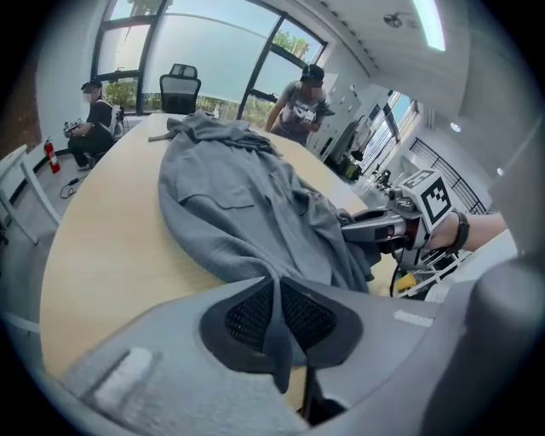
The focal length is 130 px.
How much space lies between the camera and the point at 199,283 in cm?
12.7

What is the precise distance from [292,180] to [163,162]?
312 millimetres

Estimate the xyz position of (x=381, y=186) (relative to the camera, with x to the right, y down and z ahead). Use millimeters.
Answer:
(5377, -1479, 5330)

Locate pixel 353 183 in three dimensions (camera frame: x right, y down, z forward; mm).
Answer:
(2199, -885, 3193)

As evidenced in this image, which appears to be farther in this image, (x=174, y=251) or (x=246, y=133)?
(x=246, y=133)

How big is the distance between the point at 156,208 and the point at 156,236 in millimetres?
47

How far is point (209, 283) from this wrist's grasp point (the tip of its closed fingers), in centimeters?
9.3

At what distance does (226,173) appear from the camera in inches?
10.68

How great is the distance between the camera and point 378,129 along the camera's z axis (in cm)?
322.3

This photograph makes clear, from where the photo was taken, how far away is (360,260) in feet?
0.628

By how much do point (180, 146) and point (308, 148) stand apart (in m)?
2.293

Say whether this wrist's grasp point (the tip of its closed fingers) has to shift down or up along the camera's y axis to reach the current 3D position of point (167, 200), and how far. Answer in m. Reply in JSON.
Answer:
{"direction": "up", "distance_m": 0.074}

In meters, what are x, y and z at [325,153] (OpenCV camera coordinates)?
(1.040, -1.259, 2.376)

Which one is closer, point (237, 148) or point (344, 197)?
point (237, 148)

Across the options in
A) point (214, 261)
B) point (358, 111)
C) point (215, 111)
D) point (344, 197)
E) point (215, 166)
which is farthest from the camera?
point (358, 111)

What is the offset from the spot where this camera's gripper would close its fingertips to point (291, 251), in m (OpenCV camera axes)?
(0.016, -0.001, 0.070)

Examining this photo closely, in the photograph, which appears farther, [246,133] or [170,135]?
[246,133]

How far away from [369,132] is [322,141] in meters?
1.426

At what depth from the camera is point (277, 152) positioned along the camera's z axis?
437 millimetres

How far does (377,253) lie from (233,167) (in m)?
0.364

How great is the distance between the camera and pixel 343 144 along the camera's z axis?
8.426 ft

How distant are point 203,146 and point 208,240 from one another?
1.009 ft

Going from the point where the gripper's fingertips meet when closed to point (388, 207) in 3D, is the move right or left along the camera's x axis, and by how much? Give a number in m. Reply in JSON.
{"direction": "right", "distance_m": 0.204}

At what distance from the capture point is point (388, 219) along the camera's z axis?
15.7cm

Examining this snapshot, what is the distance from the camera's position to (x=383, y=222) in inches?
6.12

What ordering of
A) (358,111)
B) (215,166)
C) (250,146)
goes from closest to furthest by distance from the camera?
(215,166) < (250,146) < (358,111)

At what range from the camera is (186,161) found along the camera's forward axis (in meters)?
0.237
